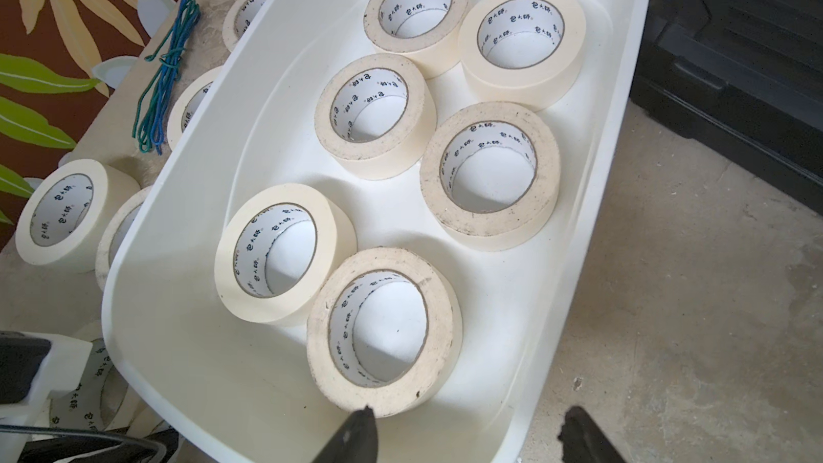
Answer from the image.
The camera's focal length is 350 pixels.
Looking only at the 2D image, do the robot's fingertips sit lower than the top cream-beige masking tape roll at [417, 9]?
Yes.
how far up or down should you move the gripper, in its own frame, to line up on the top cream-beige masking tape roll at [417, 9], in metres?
0.124 m up.
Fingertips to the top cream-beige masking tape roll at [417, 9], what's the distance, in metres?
Around 0.424 m.
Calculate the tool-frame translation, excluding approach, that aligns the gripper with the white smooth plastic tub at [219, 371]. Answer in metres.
0.190 m left and 0.121 m down.
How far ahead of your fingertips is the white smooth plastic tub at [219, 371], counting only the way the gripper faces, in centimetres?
Around 12.8 cm.
